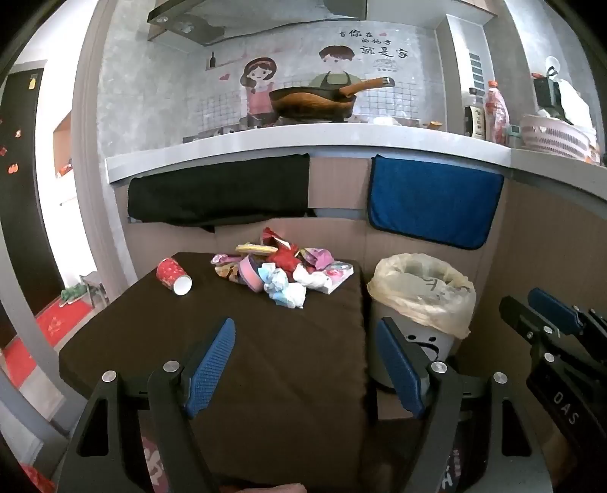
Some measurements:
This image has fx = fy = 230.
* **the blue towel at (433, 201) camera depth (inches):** 19.7
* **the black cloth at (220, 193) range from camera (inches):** 22.9
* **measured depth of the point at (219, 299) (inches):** 18.3
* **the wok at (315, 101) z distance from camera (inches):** 23.6
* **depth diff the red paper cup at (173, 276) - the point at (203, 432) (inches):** 10.2
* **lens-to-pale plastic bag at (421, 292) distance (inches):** 15.2
